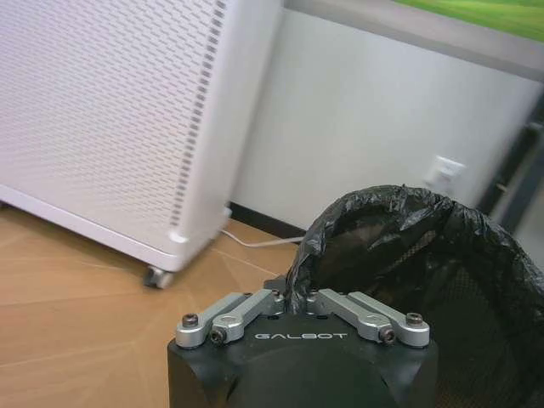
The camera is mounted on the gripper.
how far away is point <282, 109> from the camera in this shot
about 105.0cm
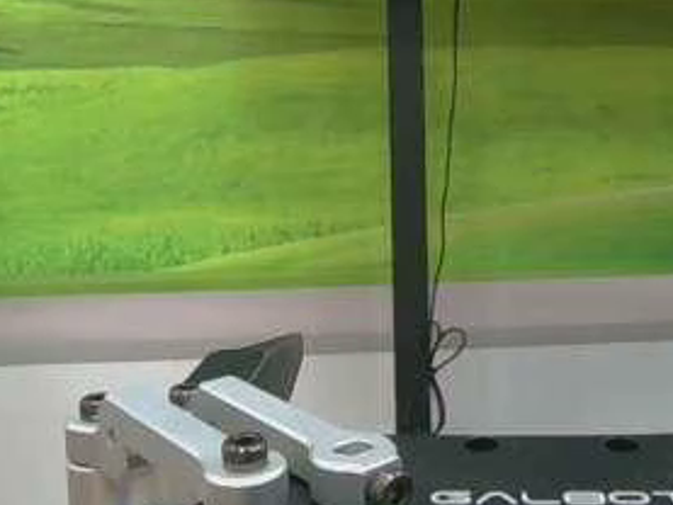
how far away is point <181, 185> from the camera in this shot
about 124.9cm
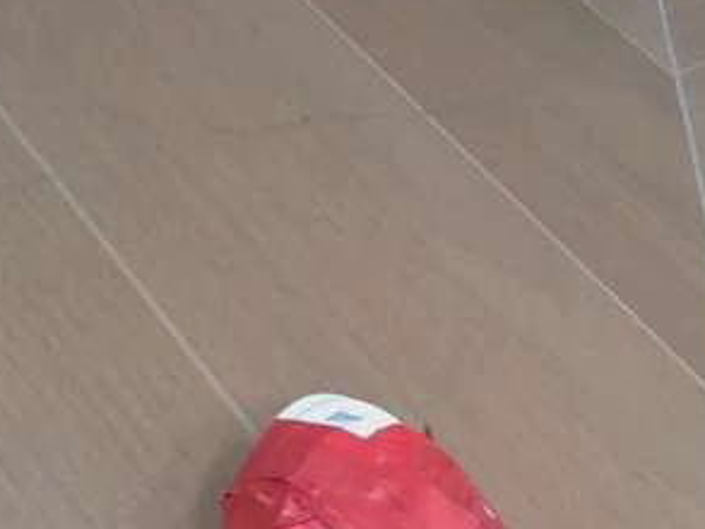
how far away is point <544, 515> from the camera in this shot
about 25.7cm
